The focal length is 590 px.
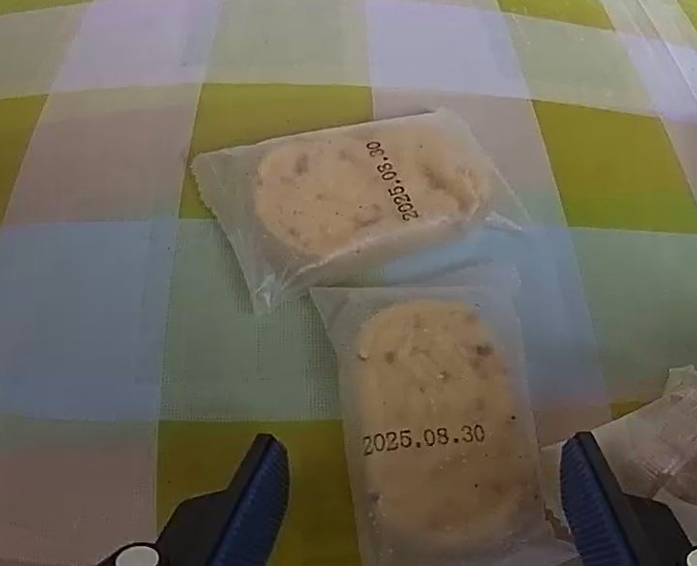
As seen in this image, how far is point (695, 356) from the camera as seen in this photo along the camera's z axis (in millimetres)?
152

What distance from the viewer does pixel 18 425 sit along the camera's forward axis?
128mm

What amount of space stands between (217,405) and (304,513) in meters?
0.033

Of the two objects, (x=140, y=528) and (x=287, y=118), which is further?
(x=287, y=118)

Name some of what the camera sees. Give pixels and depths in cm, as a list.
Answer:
- checked worktop (39, 45): 19.5 cm

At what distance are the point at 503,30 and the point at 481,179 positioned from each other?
100 millimetres

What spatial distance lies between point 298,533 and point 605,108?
7.09 inches

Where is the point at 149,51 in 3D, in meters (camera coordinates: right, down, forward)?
(-0.074, -0.083, 0.195)

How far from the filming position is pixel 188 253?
155mm

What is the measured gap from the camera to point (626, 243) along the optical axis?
0.559 feet

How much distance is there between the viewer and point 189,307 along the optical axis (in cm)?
14.8

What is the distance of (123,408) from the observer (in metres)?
0.133

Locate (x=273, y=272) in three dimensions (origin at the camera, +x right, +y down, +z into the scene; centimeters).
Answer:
(-1.8, -0.2, 14.3)

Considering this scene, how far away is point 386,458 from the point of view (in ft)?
0.376

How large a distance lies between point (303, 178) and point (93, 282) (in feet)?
0.206

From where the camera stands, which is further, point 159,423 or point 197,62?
point 197,62

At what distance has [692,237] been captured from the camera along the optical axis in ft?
0.573

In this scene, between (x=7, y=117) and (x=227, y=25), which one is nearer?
(x=7, y=117)
